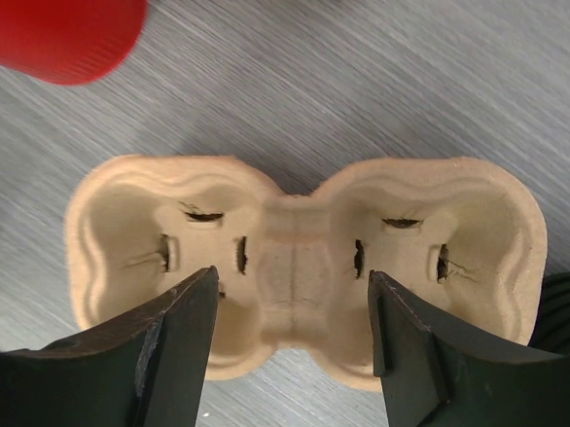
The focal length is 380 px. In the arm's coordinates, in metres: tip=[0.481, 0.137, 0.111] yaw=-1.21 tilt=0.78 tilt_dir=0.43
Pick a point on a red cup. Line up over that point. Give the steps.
Red cup: at (57, 41)
Spot straight below the gripper: (295, 268)
Error right in the image ≈ -0.122 m
Error up in the image ≈ 0.109 m
Image right, in the arm's axes = (cos(yaw), sin(yaw)) = (cos(-1.21), sin(-1.21)) = (0.353, -0.936)
Image up, in the arm's axes = (-sin(yaw), cos(yaw)) = (0.936, 0.353)
Move = error right × image right + error up × image up = -0.122 × (0.353, -0.936) + 0.109 × (0.936, 0.353) = (0.059, 0.153) m
Target = tip + move = (0.481, 0.137) + (0.059, 0.153) = (0.540, 0.290) m
Distance to move = √(0.059² + 0.153²) = 0.164 m
Lined up before moving (within 0.02 m)? 0.164 ≥ 0.02, so no
